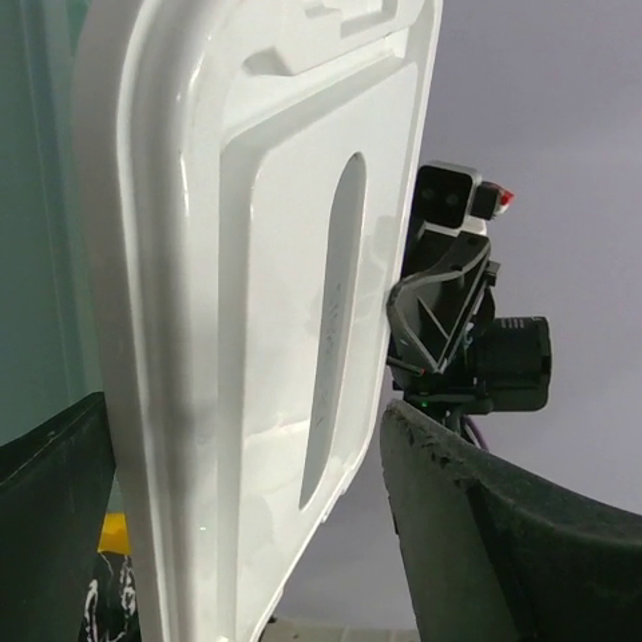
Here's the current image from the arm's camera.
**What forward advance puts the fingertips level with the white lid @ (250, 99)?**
~0.042 m

